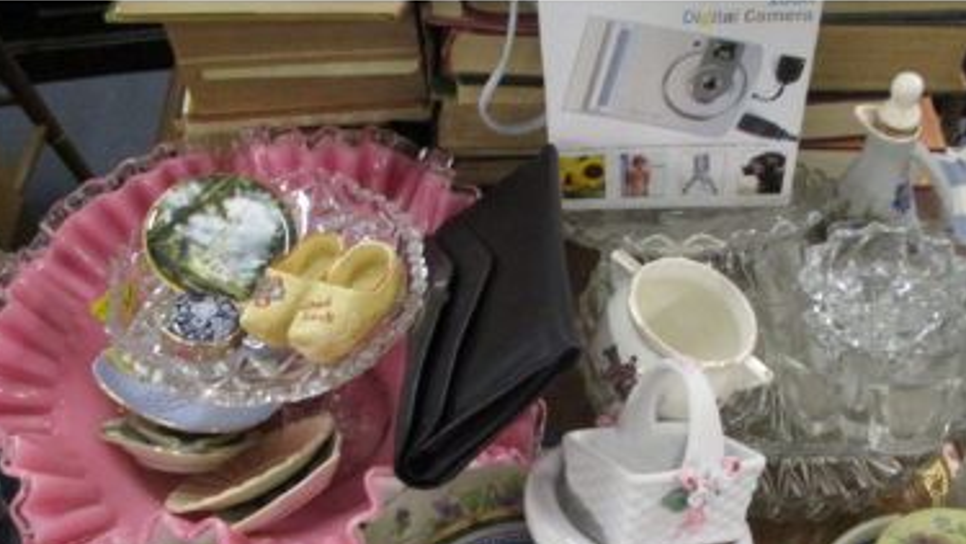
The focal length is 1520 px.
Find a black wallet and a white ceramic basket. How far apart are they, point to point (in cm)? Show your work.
Black wallet: pixel (488, 326), depth ≈ 91.3 cm
White ceramic basket: pixel (663, 473), depth ≈ 85.9 cm
Gap across the image ≈ 13.4 cm
Depth gap = 91.3 − 85.9 = 5.4 cm
Total distance = √(gap across the image² + depth gap²) = √(13.4² + 5.4²) = 14.4 cm
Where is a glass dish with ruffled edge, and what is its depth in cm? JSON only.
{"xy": [251, 354], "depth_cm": 96.1}
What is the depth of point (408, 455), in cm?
88.4
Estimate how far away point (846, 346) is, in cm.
97.7
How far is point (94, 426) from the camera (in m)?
0.986
